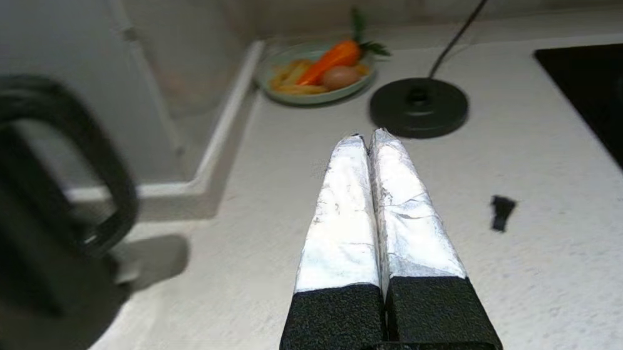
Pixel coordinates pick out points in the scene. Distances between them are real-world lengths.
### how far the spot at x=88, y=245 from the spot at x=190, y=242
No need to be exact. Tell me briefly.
Around 11 centimeters.

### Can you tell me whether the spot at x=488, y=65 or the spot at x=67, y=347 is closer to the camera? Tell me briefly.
The spot at x=67, y=347, it seems.

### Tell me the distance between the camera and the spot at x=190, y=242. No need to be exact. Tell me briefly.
Estimated at 45 centimeters.

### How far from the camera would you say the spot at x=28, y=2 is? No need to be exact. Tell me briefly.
The camera is 34 centimeters from the spot at x=28, y=2.

